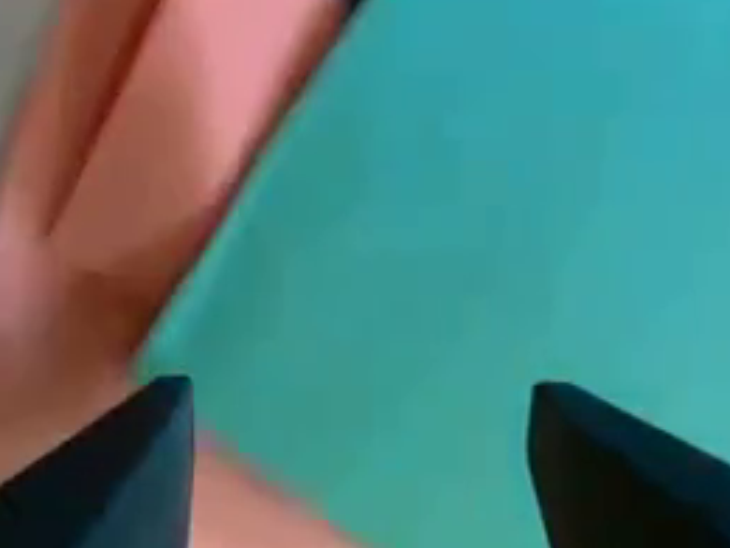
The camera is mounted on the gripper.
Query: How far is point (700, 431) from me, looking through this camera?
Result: 0.232 m
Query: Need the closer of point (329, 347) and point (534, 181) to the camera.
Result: point (329, 347)
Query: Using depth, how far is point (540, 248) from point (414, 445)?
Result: 0.046 m
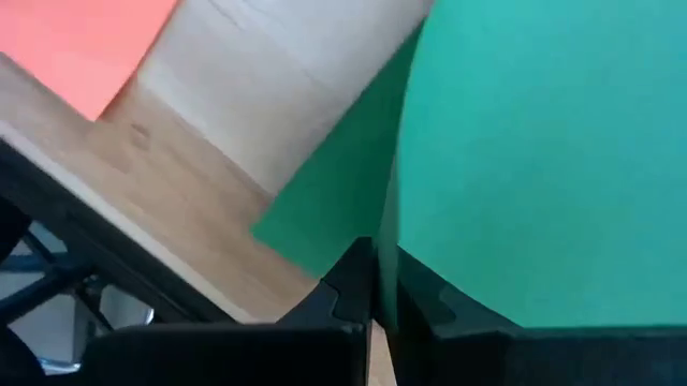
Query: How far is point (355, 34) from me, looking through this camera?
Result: 0.125 m
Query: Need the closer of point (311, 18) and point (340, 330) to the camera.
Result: point (340, 330)
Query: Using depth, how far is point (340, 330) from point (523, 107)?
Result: 0.122 m
